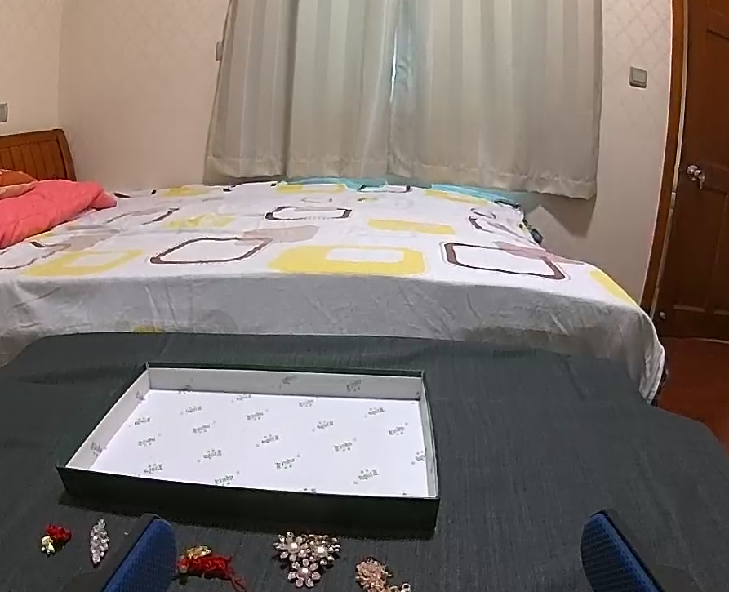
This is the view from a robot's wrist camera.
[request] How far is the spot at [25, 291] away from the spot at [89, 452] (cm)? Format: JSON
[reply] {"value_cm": 58.4}
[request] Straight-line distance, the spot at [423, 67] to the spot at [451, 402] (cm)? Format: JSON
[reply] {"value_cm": 170.4}
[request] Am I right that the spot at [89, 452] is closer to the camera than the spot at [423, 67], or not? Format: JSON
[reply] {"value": true}
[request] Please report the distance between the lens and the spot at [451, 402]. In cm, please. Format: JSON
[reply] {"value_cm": 54.6}
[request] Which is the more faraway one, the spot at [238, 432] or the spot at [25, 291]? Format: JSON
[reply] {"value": "spot at [25, 291]"}
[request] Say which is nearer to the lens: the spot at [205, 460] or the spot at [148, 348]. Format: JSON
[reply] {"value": "spot at [205, 460]"}
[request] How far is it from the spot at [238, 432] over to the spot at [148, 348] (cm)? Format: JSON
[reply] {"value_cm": 30.1}
